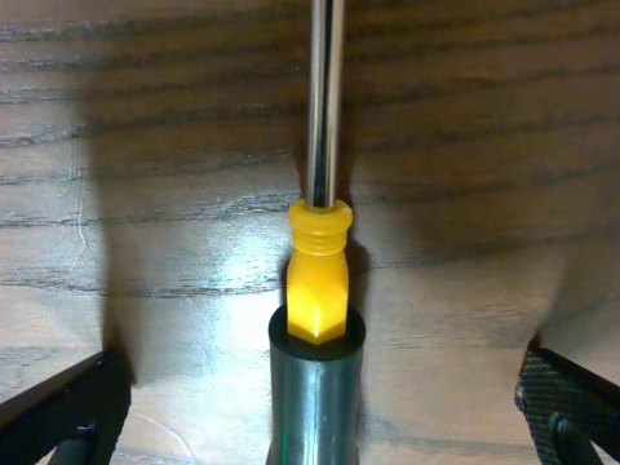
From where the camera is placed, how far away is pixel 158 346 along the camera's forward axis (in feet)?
0.31

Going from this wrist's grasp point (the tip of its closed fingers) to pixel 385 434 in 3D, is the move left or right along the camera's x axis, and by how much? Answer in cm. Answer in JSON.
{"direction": "right", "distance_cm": 1.8}

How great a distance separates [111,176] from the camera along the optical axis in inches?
2.93

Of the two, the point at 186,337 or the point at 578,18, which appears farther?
the point at 186,337

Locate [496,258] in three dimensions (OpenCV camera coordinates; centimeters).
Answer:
(3.7, 0.5, 8.2)

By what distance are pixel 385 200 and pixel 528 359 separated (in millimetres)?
51

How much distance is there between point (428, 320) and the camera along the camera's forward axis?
90mm

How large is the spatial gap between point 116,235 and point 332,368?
0.05 meters

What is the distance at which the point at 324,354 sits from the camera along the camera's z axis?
74 millimetres

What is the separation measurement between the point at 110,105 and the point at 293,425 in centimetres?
6.7

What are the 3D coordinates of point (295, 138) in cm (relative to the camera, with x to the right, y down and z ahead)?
(-0.2, -1.6, 7.1)

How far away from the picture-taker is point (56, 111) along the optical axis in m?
0.07

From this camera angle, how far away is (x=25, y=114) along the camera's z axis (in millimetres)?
69

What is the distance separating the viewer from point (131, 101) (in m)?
0.07

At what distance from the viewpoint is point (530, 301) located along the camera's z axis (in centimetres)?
8.7

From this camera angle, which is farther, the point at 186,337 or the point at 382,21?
the point at 186,337

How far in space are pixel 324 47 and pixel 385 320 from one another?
0.06 meters

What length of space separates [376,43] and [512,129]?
2.7 cm

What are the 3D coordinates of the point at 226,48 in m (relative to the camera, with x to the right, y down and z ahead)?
(-0.013, -0.028, 0.064)

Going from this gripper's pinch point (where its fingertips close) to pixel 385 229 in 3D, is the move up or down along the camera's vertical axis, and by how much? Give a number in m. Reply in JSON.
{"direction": "up", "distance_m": 0.035}

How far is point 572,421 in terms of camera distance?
7.7 centimetres

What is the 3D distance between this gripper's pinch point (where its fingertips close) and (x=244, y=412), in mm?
22

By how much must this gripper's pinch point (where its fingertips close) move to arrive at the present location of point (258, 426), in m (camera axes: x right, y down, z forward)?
(-0.014, 0.015, 0.012)

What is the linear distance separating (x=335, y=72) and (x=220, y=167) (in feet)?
0.08
